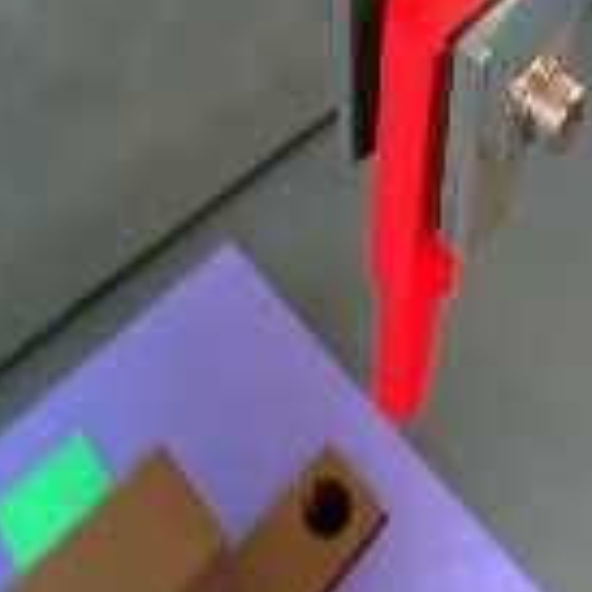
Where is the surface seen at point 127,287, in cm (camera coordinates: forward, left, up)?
(40.0, 9.4, 0.4)

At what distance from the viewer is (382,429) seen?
0.915 ft

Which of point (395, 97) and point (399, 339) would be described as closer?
point (395, 97)

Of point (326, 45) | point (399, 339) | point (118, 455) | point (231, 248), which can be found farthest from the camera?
point (326, 45)

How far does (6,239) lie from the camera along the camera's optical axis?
374mm

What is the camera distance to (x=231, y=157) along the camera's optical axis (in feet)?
1.402

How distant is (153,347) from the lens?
1.013 ft

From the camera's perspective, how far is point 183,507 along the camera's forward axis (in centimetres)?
18.0

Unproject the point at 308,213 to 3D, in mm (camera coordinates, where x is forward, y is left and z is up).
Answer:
(421, -9, 38)

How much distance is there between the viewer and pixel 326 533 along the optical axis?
27.5cm

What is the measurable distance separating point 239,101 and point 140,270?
100mm

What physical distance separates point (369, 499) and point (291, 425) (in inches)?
1.77

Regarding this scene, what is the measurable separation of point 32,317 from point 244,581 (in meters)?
0.195

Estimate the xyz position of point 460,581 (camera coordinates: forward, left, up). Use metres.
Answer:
(0.245, -0.061, -0.079)

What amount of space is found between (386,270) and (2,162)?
279 millimetres

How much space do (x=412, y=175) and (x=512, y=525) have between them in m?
0.217

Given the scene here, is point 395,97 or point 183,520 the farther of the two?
point 183,520

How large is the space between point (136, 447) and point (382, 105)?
0.611 feet

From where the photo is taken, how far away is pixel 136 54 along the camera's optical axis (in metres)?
0.402

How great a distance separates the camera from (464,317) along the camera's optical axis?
1.225ft

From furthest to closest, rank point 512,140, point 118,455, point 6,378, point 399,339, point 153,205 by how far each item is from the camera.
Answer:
point 153,205 → point 6,378 → point 118,455 → point 399,339 → point 512,140

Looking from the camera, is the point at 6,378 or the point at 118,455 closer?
the point at 118,455

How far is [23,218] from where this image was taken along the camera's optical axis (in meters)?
0.377
